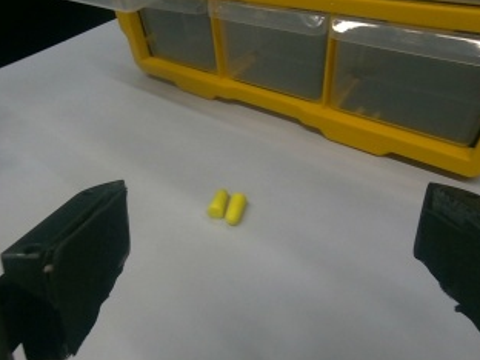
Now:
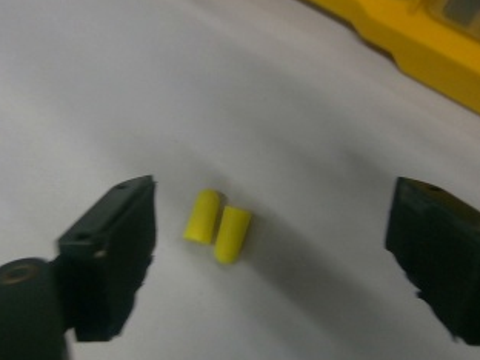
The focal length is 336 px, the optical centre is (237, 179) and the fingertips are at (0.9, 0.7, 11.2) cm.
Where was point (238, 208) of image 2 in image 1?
[239, 192]
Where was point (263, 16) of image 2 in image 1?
[249, 120]
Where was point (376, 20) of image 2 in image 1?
[308, 113]
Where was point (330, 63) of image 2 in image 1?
[287, 137]
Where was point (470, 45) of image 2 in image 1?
[358, 120]
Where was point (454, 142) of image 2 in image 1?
[361, 166]
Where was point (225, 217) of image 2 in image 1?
[232, 197]
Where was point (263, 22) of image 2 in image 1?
[249, 123]
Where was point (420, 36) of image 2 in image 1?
[331, 117]
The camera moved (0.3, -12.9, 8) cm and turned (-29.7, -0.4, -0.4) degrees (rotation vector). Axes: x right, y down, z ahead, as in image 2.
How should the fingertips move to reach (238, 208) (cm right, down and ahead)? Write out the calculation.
Match in image 1: (239, 192)
Lens distortion: small
Corrected for the turn = (239, 192) rotated by (29.7, 0.4, 0.4) degrees = (242, 4)
Shift in y = 4 - 208 = -204 px
Pixels from centre = 4 - 179 = -175 px
Depth = (focal length * move down - pixels from centre * move ahead) / shift = (336 * (-12.9) - (-175) * 8) / (-204) = (-4334.4 - (-1400)) / (-204) = -2934.4 / (-204) = 14.4 cm
Right of the camera = (x - centre x) * depth / focal length = (238 - 237) * 14.4 / 336 = 0.0 cm
Down from the camera = (y - centre y) * depth / focal length = (208 - 179) * 14.4 / 336 = 1.2 cm
From the fingertips = (right, down, depth) - fingertips = (0.0, 1.2, 14.4) - (0.9, 0.7, 11.2) = (-0.9, 0.5, 3.2) cm
Between the fingers? no
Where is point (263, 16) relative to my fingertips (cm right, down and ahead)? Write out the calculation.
Match in image 1: (249, 120)
Lens distortion: small
Corrected for the turn = (249, 120) rotated by (29.7, 0.4, 0.4) degrees = (256, -99)
Shift in y = -99 - 16 = -115 px
Pixels from centre = -99 - 179 = -278 px
Depth = (focal length * move down - pixels from centre * move ahead) / shift = (336 * (-12.9) - (-278) * 8) / (-115) = (-4334.4 - (-2224)) / (-115) = -2110.4 / (-115) = 18.4 cm
Right of the camera = (x - centre x) * depth / focal length = (263 - 237) * 18.4 / 336 = 1.4 cm
Down from the camera = (y - centre y) * depth / focal length = (16 - 179) * 18.4 / 336 = -8.9 cm
From the fingertips = (right, down, depth) - fingertips = (1.4, -8.9, 18.4) - (0.9, 0.7, 11.2) = (0.5, -9.6, 7.2) cm
Between the fingers? no
